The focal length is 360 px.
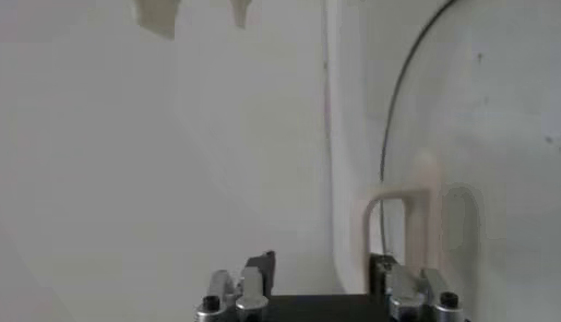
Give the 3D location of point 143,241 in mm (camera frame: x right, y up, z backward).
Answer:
(-236, -140, -625)

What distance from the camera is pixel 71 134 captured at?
1.926 ft

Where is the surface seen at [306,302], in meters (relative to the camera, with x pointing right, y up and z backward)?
(0.012, -0.068, -0.168)

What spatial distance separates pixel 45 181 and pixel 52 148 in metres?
0.057

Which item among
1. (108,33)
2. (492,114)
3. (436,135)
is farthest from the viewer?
(108,33)

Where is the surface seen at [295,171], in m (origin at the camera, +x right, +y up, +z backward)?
(0.026, -0.019, -0.617)

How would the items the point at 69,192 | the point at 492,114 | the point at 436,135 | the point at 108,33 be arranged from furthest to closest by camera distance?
the point at 69,192, the point at 108,33, the point at 436,135, the point at 492,114

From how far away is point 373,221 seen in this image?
1.243 feet

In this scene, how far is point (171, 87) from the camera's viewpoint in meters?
0.582

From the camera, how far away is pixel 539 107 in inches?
5.58

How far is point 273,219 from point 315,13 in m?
0.347

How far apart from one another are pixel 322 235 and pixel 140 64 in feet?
1.350

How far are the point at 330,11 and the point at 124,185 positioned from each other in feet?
1.403

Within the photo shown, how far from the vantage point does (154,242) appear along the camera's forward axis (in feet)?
2.056

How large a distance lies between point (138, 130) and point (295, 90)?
0.859ft

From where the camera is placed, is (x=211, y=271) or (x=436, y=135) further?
(x=211, y=271)

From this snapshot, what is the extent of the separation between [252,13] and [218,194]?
297 mm

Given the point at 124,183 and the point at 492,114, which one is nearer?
the point at 492,114

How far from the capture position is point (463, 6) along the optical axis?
19.1 cm

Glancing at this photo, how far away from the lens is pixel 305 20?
1.884 ft

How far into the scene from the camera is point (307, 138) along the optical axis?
607 mm

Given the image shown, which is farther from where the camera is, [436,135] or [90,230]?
[90,230]

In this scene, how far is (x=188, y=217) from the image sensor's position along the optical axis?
622 millimetres
